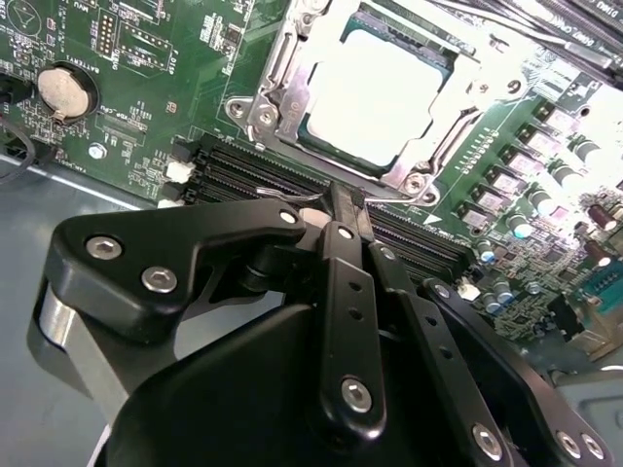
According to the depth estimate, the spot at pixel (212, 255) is 90 mm from the camera.
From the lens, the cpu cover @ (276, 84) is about 147 mm away.
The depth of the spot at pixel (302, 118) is 152 mm.
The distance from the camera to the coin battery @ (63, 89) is 153 mm.
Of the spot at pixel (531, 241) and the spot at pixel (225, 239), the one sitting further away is the spot at pixel (531, 241).
